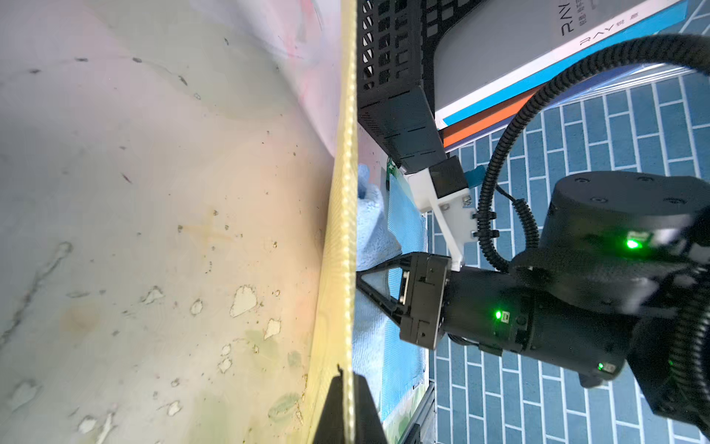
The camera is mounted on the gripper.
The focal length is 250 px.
Measured from the camera, the spot at pixel [165, 330] is thirteen centimetres away.
The spot at pixel [601, 340] sits fifteen centimetres from the camera.
Of the two, the spot at pixel [353, 403] and the spot at pixel [462, 380], the one nearest the camera is the spot at pixel [353, 403].
